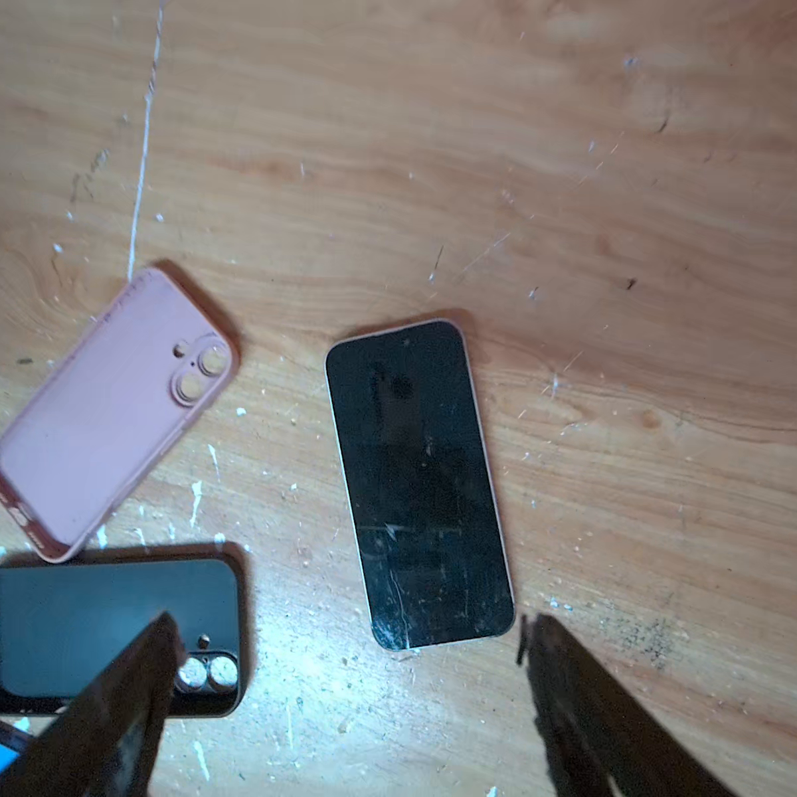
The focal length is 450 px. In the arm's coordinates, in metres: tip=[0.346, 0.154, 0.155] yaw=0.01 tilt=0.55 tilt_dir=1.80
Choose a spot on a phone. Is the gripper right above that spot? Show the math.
Phone: at (399, 374)
Going straight down, the gripper lands at: (381, 513)
Gap right in the picture: about 0.010 m
Gap up in the picture: about 0.065 m
Picture right, in the arm's axes = (cos(yaw), sin(yaw)) = (cos(0.01), sin(0.01)) = (1.000, 0.010)
Picture up, in the arm's axes = (-sin(yaw), cos(yaw)) = (-0.010, 1.000)
Move = gap right * picture right + gap up * picture up = 0.010 * (1.000, 0.010) + 0.065 * (-0.010, 1.000) = (0.009, 0.065) m
Target = tip + move = (0.346, 0.154) + (0.009, 0.065) = (0.355, 0.219) m
Length of the move = sqrt(0.009^2 + 0.065^2) = 0.066 m
Lined up (within 0.02 m)? 0.066 >= 0.02, so no
